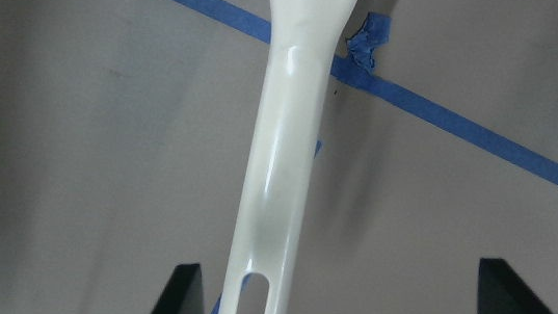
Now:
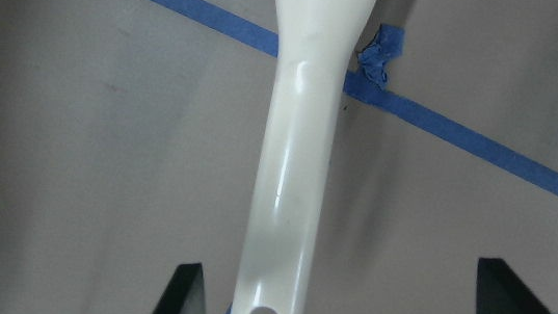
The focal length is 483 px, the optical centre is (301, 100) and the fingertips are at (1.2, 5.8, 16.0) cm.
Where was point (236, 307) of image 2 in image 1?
[230, 273]
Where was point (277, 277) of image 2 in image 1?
[266, 250]
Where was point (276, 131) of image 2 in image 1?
[267, 112]
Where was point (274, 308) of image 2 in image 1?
[266, 275]
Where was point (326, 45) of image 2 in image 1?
[315, 31]
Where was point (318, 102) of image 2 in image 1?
[307, 85]
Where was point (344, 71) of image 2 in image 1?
[331, 56]
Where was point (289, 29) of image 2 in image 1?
[281, 17]
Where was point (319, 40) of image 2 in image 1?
[309, 26]
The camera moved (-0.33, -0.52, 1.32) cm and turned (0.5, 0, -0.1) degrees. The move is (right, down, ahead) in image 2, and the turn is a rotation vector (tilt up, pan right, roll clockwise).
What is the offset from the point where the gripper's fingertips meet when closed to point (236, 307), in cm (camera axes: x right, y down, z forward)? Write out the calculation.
Match in image 1: (230, 273)
Lens distortion: small
Without the rotation = (230, 273) rotated by (-0.5, 0, 0.1) degrees = (229, 278)
Parallax in y = 278 - 307 = -29 px
Pixels from centre = 278 - 100 = 178 px
Depth = (focal length * move down - pixels from centre * move ahead) / parallax = (483 * (-0.52) - 178 * 1.32) / (-29) = (-251.16 - 234.96) / (-29) = -486.12 / (-29) = 16.8 cm
Right of the camera = (x - centre x) * depth / focal length = (236 - 301) * 16.8 / 483 = -2.3 cm
Down from the camera = (y - centre y) * depth / focal length = (307 - 100) * 16.8 / 483 = 7.2 cm
From the fingertips = (right, down, depth) - fingertips = (-2.3, 7.2, 16.8) - (1.2, 5.8, 16.0) = (-3.5, 1.4, 0.8) cm
Is that point where the fingertips would close? maybe
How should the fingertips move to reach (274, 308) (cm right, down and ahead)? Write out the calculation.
Match in image 1: (266, 275)
Lens distortion: small
Without the rotation = (266, 275) rotated by (-0.5, 0, 0.1) degrees = (266, 280)
Parallax in y = 280 - 308 = -28 px
Pixels from centre = 280 - 100 = 180 px
Depth = (focal length * move down - pixels from centre * move ahead) / parallax = (483 * (-0.52) - 180 * 1.32) / (-28) = (-251.16 - 237.6) / (-28) = -488.76 / (-28) = 17.5 cm
Right of the camera = (x - centre x) * depth / focal length = (274 - 301) * 17.5 / 483 = -1.0 cm
Down from the camera = (y - centre y) * depth / focal length = (308 - 100) * 17.5 / 483 = 7.5 cm
From the fingertips = (right, down, depth) - fingertips = (-1.0, 7.5, 17.5) - (1.2, 5.8, 16.0) = (-2.2, 1.7, 1.5) cm
Is that point where the fingertips would close? no
